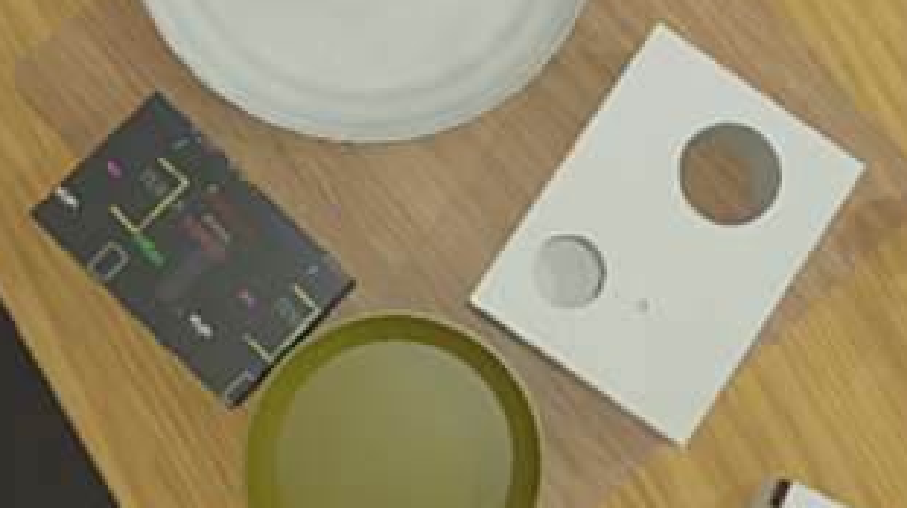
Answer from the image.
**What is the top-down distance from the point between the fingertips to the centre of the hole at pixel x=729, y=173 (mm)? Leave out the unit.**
188

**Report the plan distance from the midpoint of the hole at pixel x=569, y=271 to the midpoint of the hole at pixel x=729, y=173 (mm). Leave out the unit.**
88

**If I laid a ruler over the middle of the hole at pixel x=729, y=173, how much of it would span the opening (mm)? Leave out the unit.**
49

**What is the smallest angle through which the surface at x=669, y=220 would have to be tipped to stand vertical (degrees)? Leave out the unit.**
90

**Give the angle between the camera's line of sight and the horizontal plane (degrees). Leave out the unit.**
82

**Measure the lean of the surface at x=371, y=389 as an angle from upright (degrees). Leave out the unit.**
90

